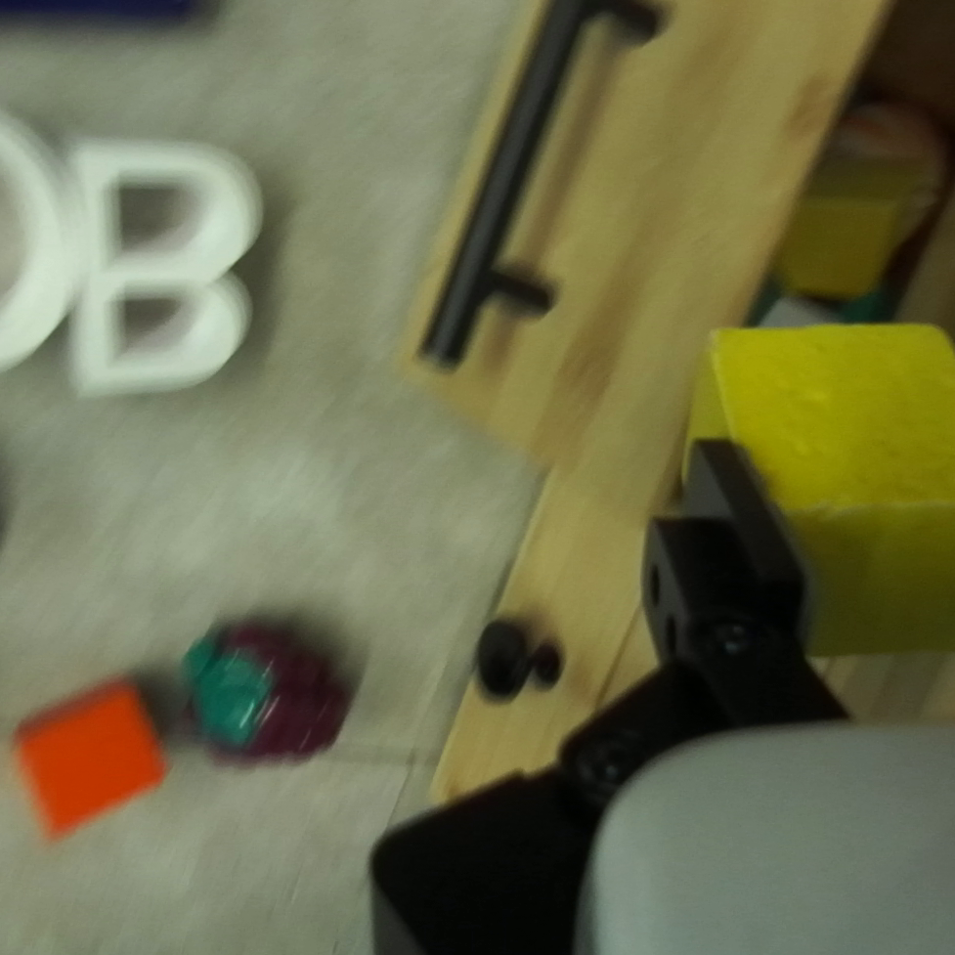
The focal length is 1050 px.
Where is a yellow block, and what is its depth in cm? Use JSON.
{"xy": [846, 407], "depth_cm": 16.4}
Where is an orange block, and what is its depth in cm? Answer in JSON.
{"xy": [91, 759], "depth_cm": 33.7}
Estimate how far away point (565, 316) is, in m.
0.285
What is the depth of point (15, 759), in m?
0.362
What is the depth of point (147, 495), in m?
0.351
